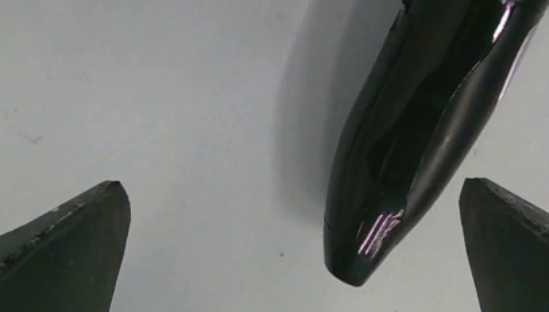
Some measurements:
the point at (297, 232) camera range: 22.2 centimeters
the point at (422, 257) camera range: 22.3 centimeters
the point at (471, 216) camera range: 13.8 centimeters
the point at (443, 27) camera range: 16.0 centimeters
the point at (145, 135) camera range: 21.2 centimeters
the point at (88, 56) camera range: 20.3 centimeters
